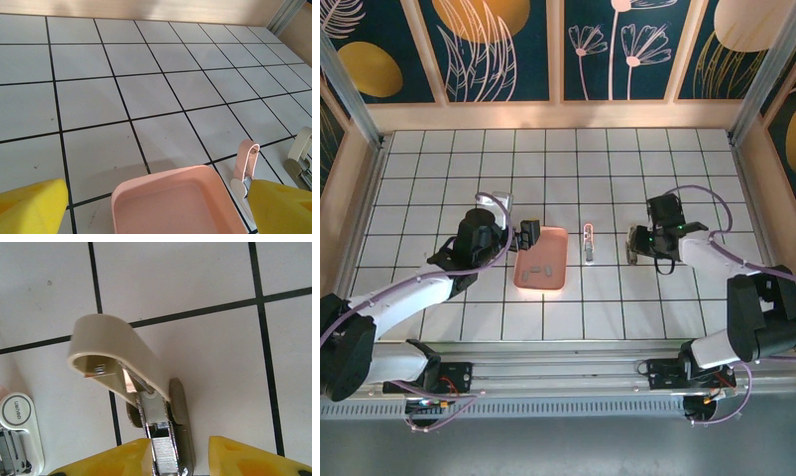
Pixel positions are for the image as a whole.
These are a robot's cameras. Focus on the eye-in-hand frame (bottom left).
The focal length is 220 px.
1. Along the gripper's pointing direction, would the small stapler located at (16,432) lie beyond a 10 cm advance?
Nope.
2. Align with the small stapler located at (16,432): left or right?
Left.
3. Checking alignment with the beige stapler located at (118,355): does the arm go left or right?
Left.
